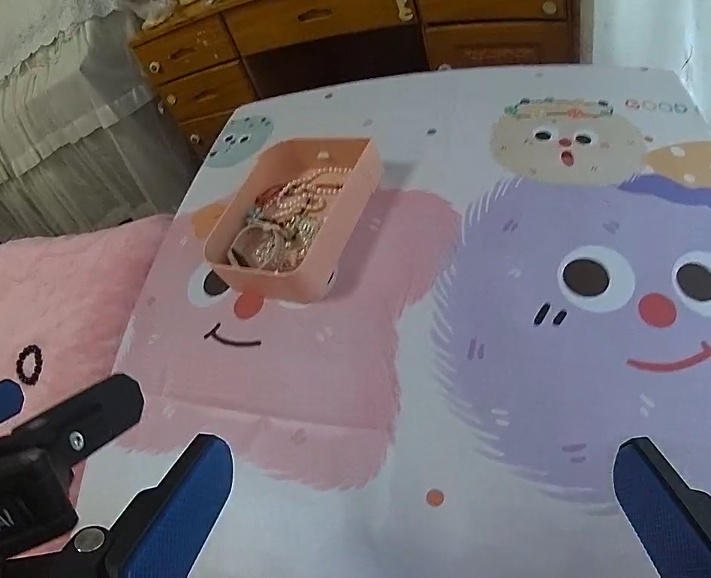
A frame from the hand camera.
Operator: How far do you reckon the surface at <448, 52> is from the surface at <455, 419>? Tell me briefly.
Robot: 95.7 cm or so.
Operator: Length of the straight line joining the surface at <287, 240> and the surface at <554, 146>? Answer in a sentence.
Robot: It's about 30.1 cm.
Operator: Now find how far the surface at <263, 79> is from the surface at <369, 125>. Answer in a sentence.
Robot: It's about 81.7 cm.
Operator: What's the distance to the surface at <448, 52> from the camera position? Tell me briefly.
Robot: Looks like 99.3 cm.
Operator: depth of the surface at <554, 146>
Answer in a sentence.
Robot: The depth is 44.8 cm.
